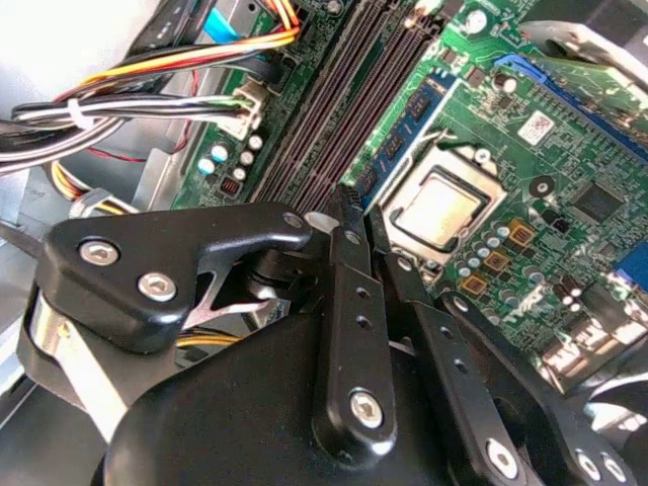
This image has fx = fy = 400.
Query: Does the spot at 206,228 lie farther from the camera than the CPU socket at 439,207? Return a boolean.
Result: false
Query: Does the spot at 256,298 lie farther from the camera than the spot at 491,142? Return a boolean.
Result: false
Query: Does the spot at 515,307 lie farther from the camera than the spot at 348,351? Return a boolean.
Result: true
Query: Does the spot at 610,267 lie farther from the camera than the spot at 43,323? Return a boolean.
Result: true
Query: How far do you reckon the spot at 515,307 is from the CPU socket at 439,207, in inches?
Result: 3.4 in
